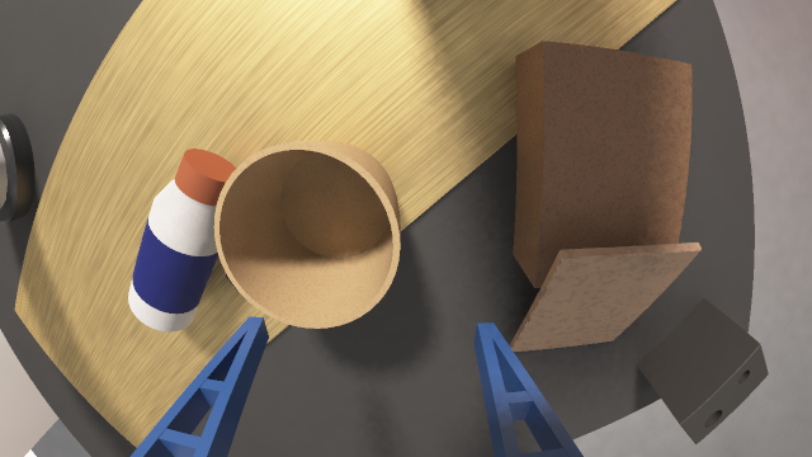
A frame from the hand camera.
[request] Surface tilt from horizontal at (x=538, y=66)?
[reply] about 88 degrees
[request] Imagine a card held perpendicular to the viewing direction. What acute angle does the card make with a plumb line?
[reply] about 73 degrees
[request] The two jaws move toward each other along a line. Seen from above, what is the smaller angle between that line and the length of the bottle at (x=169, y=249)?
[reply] about 57 degrees
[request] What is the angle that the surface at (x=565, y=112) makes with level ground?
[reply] about 0 degrees
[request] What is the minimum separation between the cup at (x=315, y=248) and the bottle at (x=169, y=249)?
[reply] about 1.4 cm
